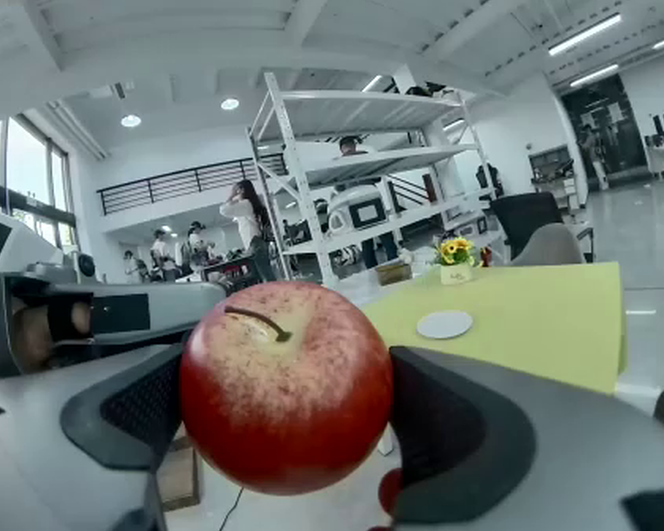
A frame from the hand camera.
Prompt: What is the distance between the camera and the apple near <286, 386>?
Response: 6.5 cm

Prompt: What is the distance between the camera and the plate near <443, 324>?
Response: 66.5 cm

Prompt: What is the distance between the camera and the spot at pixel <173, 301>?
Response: 11.0 cm

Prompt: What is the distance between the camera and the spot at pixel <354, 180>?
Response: 200.5 cm

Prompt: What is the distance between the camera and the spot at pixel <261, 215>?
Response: 256.0 cm

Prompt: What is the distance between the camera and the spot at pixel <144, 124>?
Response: 450.7 cm

